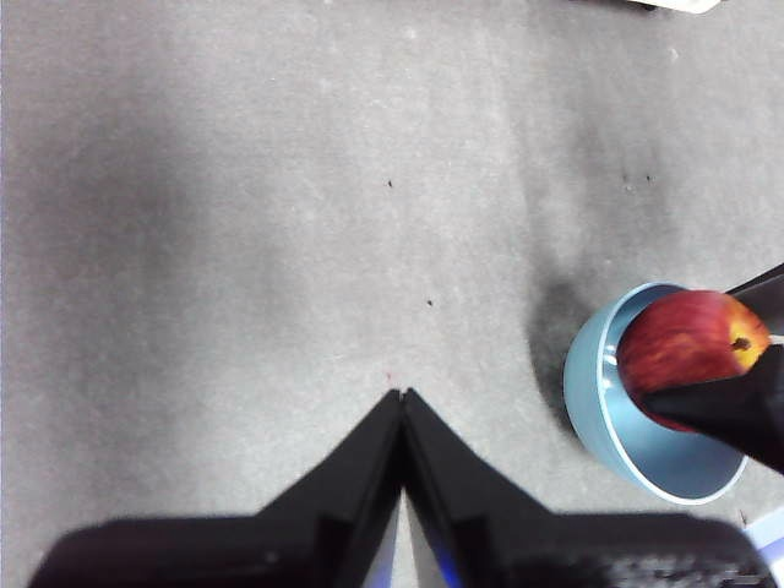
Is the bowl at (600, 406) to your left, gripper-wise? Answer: no
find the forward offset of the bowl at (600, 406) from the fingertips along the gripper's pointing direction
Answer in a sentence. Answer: For the fingertips to be even with the bowl at (600, 406), the arm must advance 151 mm.
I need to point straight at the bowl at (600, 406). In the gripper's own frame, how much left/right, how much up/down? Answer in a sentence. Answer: To line the gripper up with the bowl at (600, 406) in its own frame, it should move 104 mm right and 87 mm down.
